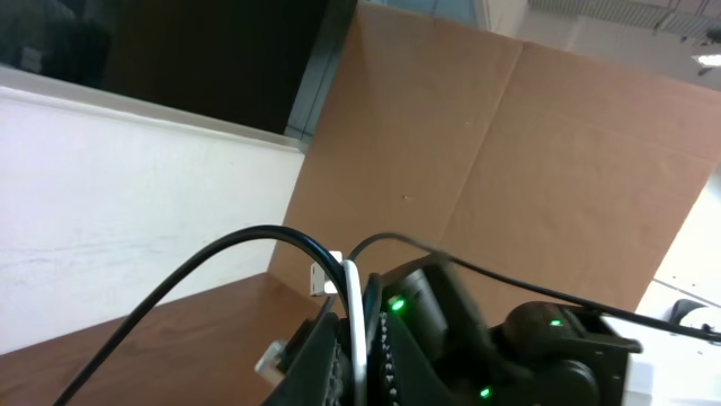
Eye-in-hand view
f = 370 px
(1) I'd like the distance from the camera to pixel column 418, row 243. No need to be exact.
Solution: around 886 millimetres
(2) Which is more close to camera, pixel column 566, row 114 or pixel column 42, row 192?
Solution: pixel column 42, row 192
(3) What is the distance between the camera and pixel column 267, row 104? No need to be exact.
Solution: around 931 millimetres
(4) What is the depth value of pixel column 257, row 353? No need to be exact.
Solution: around 707 millimetres
(5) If I drew a straight line from pixel column 257, row 353 to pixel column 566, row 114, how long would it be? No need to be exact.
Solution: around 789 millimetres
(6) I want to know how far pixel column 145, row 43 is from the camera. No need to be exact.
Solution: around 629 millimetres
